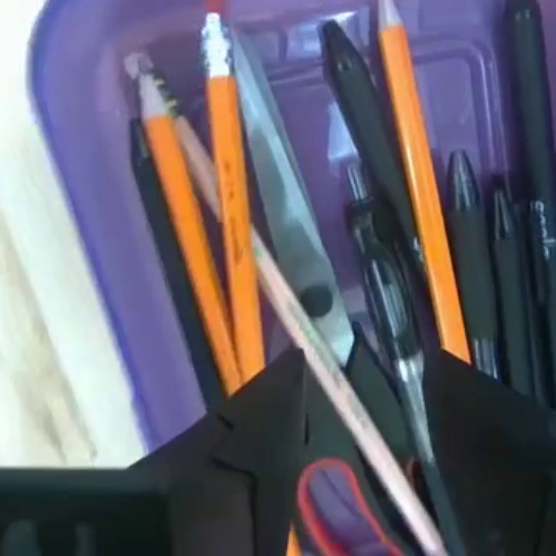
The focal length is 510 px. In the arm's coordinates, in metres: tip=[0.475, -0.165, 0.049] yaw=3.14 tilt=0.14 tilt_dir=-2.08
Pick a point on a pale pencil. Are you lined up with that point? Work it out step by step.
Pale pencil: pixel (278, 292)
Where the gripper would land: (343, 305)
Offset right in the picture ≈ -0.019 m
Offset up in the picture ≈ 0.006 m
Picture right, in the arm's axes = (cos(yaw), sin(yaw)) = (cos(3.14), sin(3.14)) = (-1.000, 0.002)
Picture up, in the arm's axes = (-sin(yaw), cos(yaw)) = (-0.002, -1.000)
Move = offset right × picture right + offset up × picture up = -0.019 × (-1.000, 0.002) + 0.006 × (-0.002, -1.000) = (0.019, -0.006) m
New position = tip + move = (0.475, -0.165) + (0.019, -0.006) = (0.494, -0.171) m
Distance to move = √(0.019² + (-0.006)²) = 0.01992 m
Lined up (within 0.02 m)? 0.01992 < 0.02, so yes
